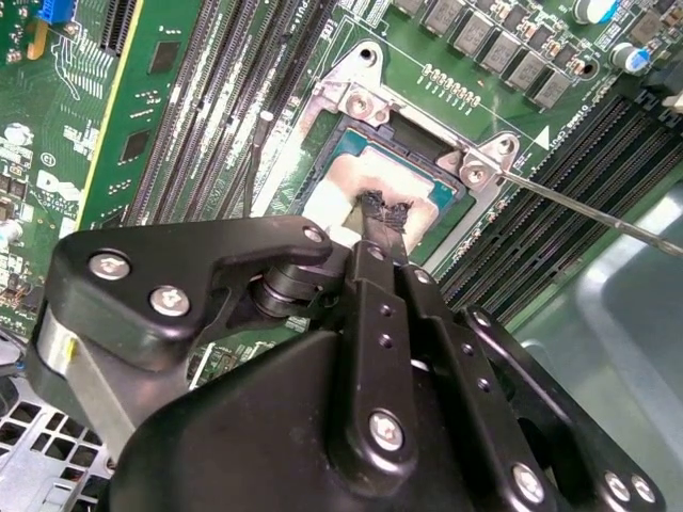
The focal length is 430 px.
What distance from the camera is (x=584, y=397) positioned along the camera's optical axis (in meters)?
0.150

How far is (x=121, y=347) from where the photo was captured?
0.216 feet

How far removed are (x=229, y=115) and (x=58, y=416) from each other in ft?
0.706

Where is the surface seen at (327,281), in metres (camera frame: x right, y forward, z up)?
(-0.003, 0.112, -0.007)

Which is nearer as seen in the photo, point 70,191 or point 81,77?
point 81,77

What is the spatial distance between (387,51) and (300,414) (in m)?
0.110

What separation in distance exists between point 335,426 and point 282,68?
110mm

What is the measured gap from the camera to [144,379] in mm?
67

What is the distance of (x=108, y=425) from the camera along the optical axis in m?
0.064

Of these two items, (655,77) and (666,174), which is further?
(666,174)

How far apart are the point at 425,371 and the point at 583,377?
9.6 centimetres

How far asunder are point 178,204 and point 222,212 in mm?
16

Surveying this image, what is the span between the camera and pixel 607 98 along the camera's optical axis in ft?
0.446

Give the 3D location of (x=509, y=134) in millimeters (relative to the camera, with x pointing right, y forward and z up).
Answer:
(57, 142, 40)

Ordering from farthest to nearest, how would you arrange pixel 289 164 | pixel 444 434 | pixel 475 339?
pixel 289 164, pixel 475 339, pixel 444 434

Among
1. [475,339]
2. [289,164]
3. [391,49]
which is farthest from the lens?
[289,164]

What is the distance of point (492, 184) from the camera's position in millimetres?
151

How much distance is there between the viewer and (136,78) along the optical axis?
111 mm

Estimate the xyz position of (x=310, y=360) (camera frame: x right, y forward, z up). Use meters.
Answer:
(-0.005, 0.078, -0.020)

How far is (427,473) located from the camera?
0.219 ft

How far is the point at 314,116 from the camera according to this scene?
0.141m

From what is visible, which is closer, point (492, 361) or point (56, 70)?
point (492, 361)

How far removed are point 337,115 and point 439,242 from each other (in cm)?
6.3
